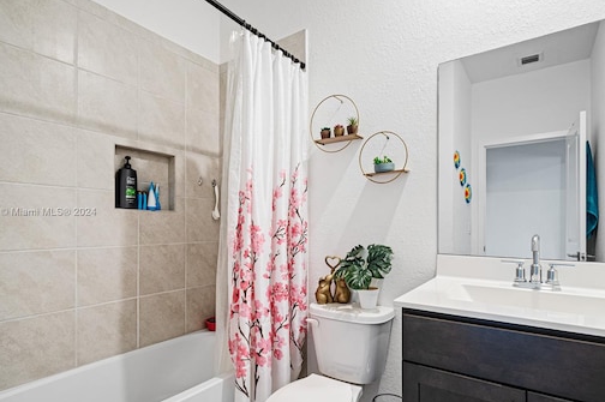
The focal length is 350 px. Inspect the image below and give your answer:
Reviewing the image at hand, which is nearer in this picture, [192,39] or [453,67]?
[453,67]

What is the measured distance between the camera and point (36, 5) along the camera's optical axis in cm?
179

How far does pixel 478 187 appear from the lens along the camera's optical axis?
62.1 inches

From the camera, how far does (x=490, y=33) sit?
156 centimetres

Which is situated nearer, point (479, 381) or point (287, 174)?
point (479, 381)

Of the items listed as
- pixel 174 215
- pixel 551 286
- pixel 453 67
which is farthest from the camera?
pixel 174 215

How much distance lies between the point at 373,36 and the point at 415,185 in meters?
0.86

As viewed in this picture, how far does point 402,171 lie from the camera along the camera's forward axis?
1.74 m

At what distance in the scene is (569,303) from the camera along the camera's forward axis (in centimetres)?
120

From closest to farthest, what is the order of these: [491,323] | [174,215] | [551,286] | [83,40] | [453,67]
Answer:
[491,323] → [551,286] → [453,67] → [83,40] → [174,215]

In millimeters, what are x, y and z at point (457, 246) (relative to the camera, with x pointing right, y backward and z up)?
(738, -1611, -217)

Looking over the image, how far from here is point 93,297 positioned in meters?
1.92

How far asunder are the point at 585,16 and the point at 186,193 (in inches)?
89.8

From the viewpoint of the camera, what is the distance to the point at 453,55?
1.66m

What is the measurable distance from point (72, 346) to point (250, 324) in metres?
0.92

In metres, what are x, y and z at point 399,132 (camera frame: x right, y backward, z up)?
(0.51, -1.81, 0.35)

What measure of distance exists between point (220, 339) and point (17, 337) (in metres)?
0.88

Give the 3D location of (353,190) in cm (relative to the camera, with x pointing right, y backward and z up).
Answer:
(29, -197, 6)

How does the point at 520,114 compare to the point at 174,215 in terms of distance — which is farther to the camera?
the point at 174,215

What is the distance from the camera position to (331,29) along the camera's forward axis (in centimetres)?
211

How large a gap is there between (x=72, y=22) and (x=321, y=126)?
1379 mm

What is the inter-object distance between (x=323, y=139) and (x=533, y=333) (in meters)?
1.40

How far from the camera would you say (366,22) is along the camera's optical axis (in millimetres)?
1960
